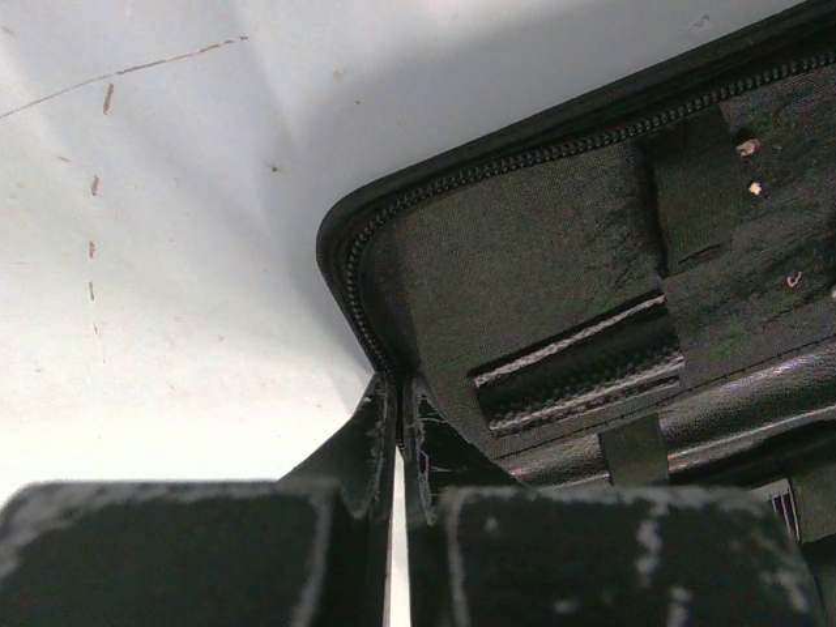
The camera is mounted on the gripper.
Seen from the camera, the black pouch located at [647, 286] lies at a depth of 142 mm.
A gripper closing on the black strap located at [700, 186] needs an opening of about 20 mm.
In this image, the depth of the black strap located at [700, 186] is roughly 125 mm.
